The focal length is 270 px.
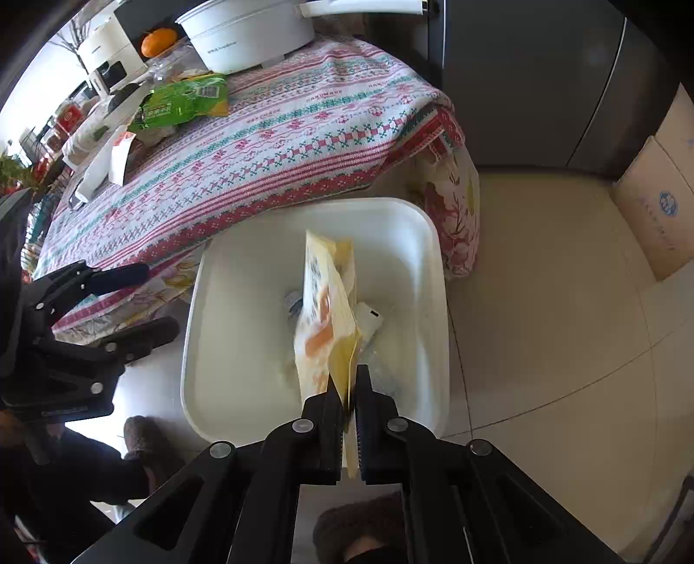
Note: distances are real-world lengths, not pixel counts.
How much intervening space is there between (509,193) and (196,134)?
2.037 ft

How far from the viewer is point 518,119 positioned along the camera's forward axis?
35.1cm

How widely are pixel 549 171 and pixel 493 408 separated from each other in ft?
2.072

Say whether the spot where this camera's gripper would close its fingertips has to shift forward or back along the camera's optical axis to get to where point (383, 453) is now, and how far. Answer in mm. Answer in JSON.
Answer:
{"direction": "back", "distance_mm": 58}

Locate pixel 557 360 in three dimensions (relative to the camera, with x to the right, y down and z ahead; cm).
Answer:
(39.3, 10.5, 38.5)

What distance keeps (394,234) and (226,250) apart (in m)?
0.172

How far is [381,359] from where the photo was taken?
413 mm

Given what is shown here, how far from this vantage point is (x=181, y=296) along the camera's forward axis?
0.297 meters

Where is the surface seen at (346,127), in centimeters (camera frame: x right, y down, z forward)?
(-0.2, -14.5, 18.5)

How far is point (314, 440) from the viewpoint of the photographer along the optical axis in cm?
7.7

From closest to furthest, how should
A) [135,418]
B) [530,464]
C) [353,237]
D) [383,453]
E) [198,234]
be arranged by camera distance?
[383,453]
[198,234]
[353,237]
[530,464]
[135,418]

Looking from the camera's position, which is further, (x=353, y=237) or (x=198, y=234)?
(x=353, y=237)

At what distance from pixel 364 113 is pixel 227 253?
0.624 feet

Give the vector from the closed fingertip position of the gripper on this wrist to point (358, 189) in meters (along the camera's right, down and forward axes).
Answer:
(0.007, -0.138, 0.092)

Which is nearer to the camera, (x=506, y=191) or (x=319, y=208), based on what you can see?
(x=319, y=208)

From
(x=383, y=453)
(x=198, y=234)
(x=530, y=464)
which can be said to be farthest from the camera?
(x=530, y=464)

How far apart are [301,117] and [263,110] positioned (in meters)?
0.068

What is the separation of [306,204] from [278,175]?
0.043 meters

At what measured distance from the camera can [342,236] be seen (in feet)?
0.888

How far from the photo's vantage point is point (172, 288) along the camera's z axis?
10.85 inches

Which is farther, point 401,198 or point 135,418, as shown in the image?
point 135,418

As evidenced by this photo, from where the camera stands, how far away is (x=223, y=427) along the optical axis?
196mm

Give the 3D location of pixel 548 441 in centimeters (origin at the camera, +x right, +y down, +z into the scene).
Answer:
(36.9, 25.3, 34.2)

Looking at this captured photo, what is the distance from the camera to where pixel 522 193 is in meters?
0.496

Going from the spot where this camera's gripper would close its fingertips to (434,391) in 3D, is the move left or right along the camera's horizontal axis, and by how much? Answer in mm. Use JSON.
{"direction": "right", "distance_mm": 59}

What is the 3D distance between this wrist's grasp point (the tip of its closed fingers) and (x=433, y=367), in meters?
0.080

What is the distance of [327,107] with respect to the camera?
0.703ft
